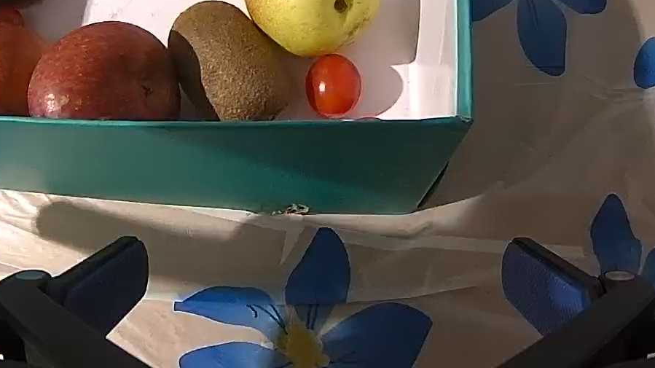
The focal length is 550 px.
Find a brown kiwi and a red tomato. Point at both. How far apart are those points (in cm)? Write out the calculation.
Brown kiwi: at (229, 67), depth: about 22.1 cm
Red tomato: at (334, 80), depth: about 23.4 cm
Gap in the image plane: about 4.4 cm
Depth gap = 23.4 - 22.1 = 1.3 cm
Straight-line distance = sqrt(gap in the image plane^2 + depth gap^2) = sqrt(4.4^2 + 1.3^2) = 4.6 cm
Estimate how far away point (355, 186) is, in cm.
18.9
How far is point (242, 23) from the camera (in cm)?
22.9
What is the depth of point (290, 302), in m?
0.220
